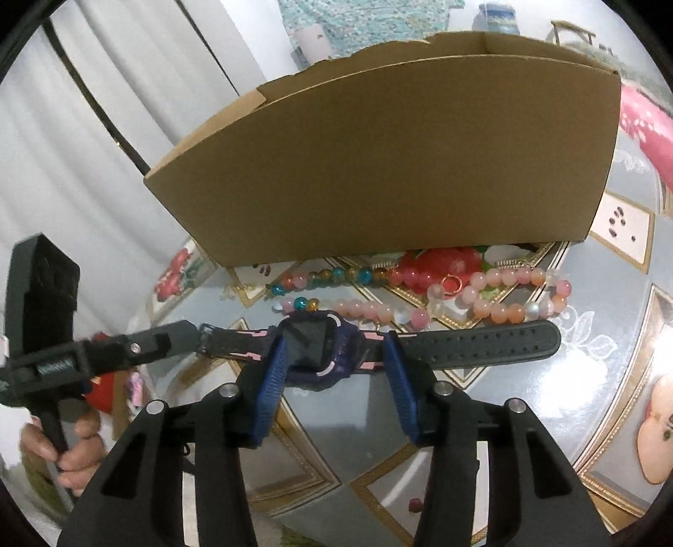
Which is the more distant of pixel [318, 421] and pixel [193, 425]? Pixel [318, 421]
Along the camera's viewing axis, how much farther is pixel [298, 245] than pixel [310, 405]? Report lengths in millimetres. ~52 mm
Quick one: depth of pixel [369, 208]? Report lengths in millimetres. ~137 mm
From this vantage point, how far off is pixel [552, 288]? Report lengths in millimetres. ~106 mm
How far does the camera sit from pixel [277, 480]? Report lengths in millimetres. ~106 mm
Find the distance between pixel [298, 245] and pixel [193, 425]. Report lengths in millimetres. ~136 mm
